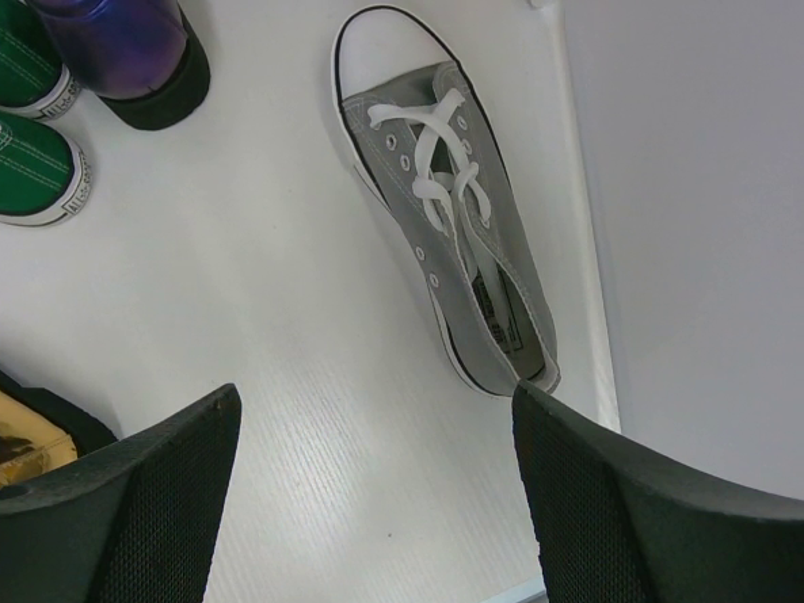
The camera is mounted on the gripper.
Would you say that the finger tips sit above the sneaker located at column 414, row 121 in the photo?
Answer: no
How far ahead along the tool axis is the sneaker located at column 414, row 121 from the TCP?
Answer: 18.4 cm
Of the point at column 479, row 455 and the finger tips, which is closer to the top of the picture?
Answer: the finger tips
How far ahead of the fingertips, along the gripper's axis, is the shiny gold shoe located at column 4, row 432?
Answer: 5.8 cm
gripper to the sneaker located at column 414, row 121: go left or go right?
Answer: right
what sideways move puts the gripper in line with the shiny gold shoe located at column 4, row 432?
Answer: left: 20.2 cm
